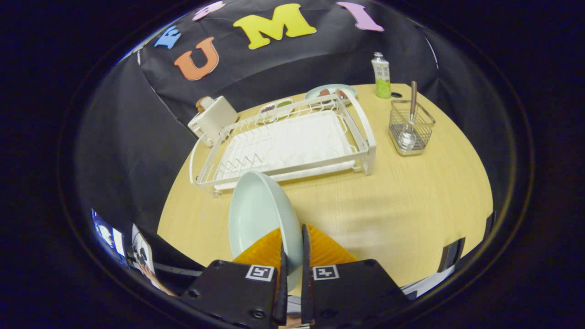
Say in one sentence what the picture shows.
The picture shows a gripper holding a pale dish in front of a white dish rack on a light wooden table.
Check whether the distance from the camera to the wooden table at pixel x=402, y=205 exceeds 430 mm. Answer in JSON.
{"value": false}
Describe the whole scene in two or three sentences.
A gripper with orange-yellow fingers holds a pale, light green-blue dish over a light wooden table. On the table are a white dish rack, a wire basket with a utensil in it, and a bottle with green on its lower part. Behind the table is a dark cloth backdrop decorated with colourful letters.
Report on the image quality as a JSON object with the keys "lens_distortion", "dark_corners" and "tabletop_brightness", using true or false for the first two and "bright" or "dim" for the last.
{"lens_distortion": true, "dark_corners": true, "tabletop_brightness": "bright"}
